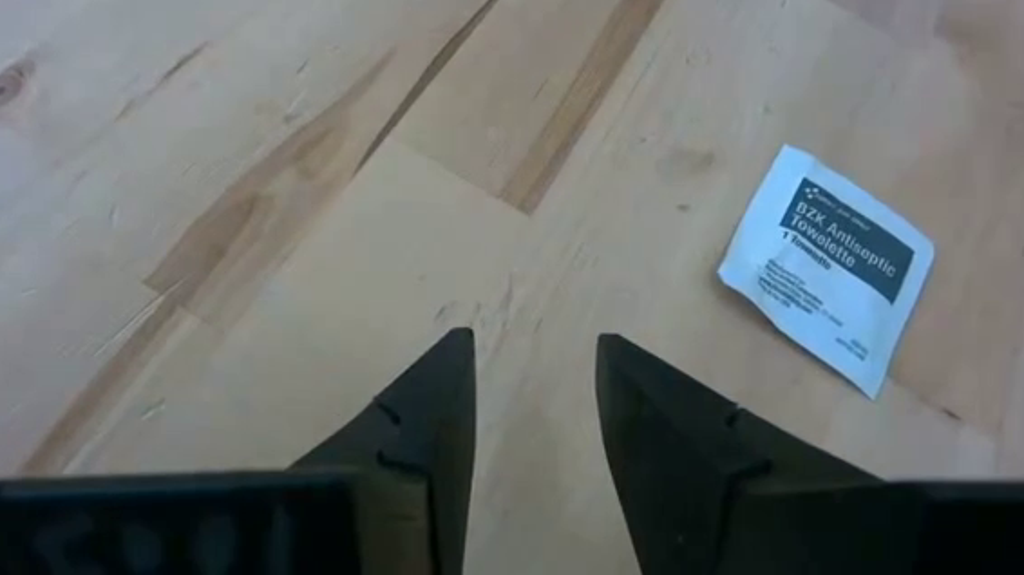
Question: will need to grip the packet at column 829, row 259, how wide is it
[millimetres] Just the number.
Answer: 51

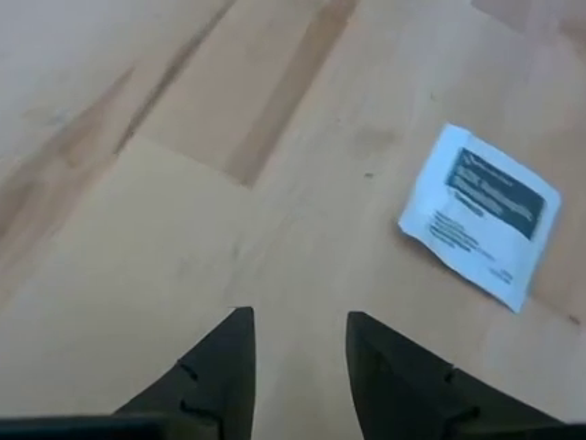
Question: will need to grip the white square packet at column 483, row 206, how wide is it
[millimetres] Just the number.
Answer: 51

